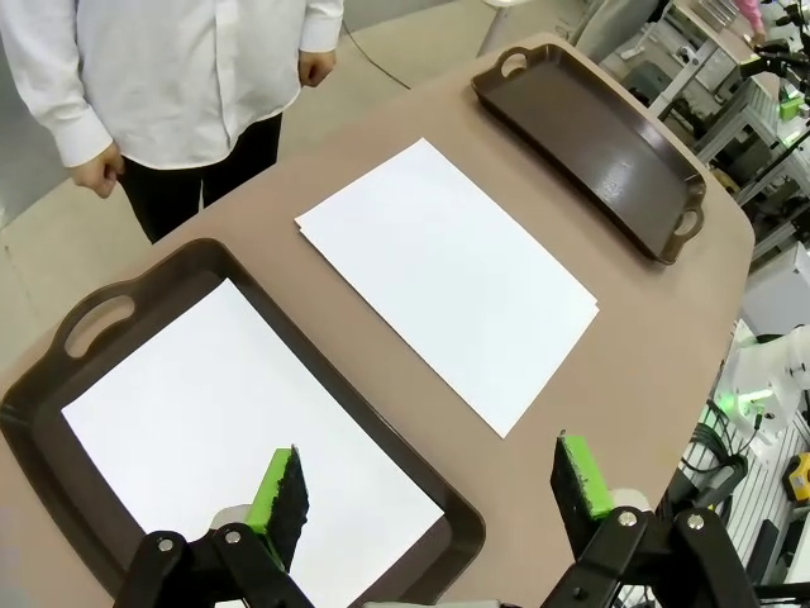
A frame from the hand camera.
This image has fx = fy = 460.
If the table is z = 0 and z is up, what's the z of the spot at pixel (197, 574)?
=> 30.0cm.
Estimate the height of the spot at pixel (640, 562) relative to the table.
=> 32.8cm.
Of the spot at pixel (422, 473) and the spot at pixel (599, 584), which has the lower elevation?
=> The spot at pixel (422, 473).
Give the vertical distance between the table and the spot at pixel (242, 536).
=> 30.0cm.
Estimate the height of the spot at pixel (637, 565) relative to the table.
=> 32.7cm.
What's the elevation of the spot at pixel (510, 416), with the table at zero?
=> 0.0cm.
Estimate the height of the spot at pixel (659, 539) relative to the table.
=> 32.9cm.
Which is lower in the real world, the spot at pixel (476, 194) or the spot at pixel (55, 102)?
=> The spot at pixel (476, 194).
